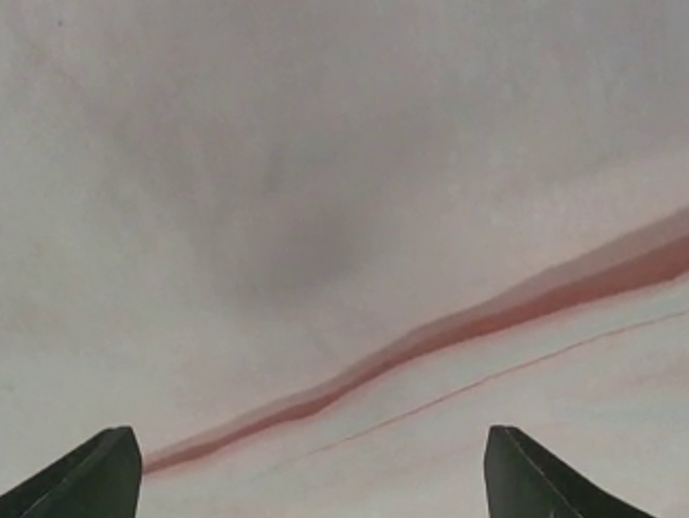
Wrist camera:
- camera range to pixel 28,457 (inches): 8.6
- pixel 214,180 camera depth (inches): 7.4
- pixel 117,286 distance from viewpoint (inches): 7.8
- 3D dist pixel 28,457 to pixel 117,286 (inches): 2.3
- distance from camera to pixel 159,214 (inches): 7.5
- pixel 341,157 range from camera (inches): 7.4
- Euclidean distance pixel 159,214 to pixel 341,157 (inches): 1.7
